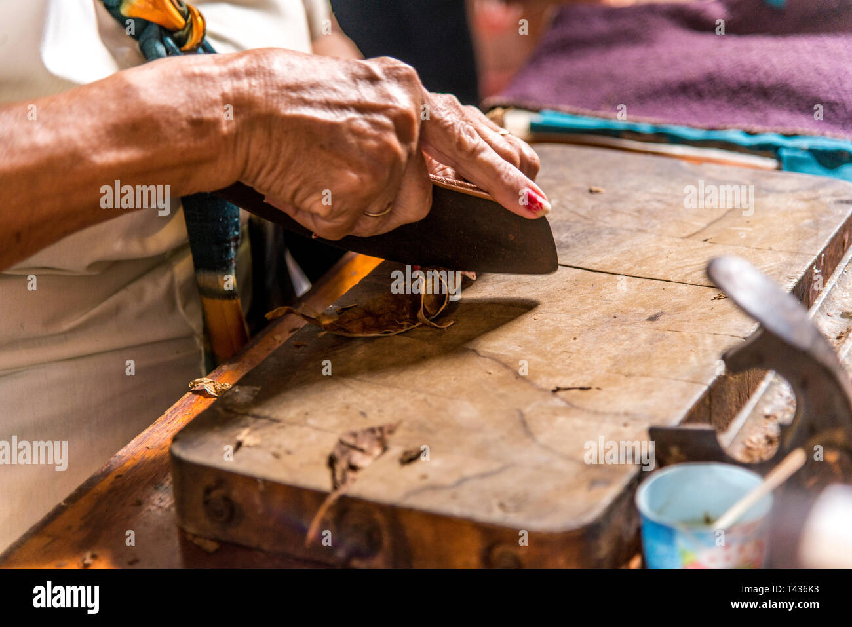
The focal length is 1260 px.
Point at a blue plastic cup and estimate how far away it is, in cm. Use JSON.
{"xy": [693, 515], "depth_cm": 57.2}
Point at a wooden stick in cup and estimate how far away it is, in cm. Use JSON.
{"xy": [763, 487], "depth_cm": 54.0}
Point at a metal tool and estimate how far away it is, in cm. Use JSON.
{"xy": [442, 232], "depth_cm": 74.9}
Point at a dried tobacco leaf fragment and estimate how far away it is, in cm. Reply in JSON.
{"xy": [382, 312], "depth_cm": 73.4}
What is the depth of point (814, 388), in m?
0.58
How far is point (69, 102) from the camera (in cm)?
63.4
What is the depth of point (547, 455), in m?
0.60
